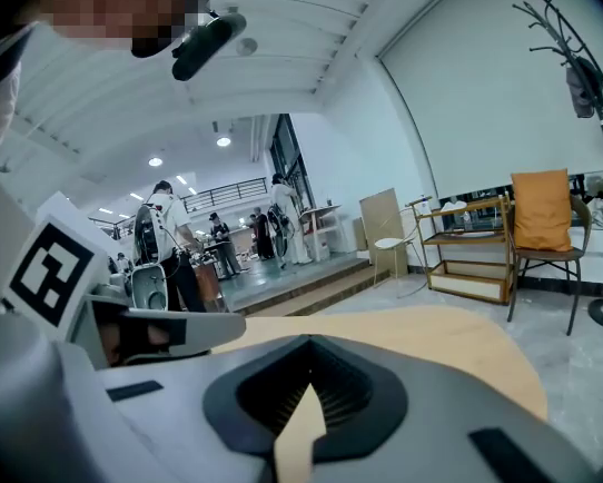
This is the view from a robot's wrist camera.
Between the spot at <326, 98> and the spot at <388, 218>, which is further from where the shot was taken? The spot at <326, 98>
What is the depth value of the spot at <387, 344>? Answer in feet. 1.1 feet
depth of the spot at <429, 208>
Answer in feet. 3.5 feet
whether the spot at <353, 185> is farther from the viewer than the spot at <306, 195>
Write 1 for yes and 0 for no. 0
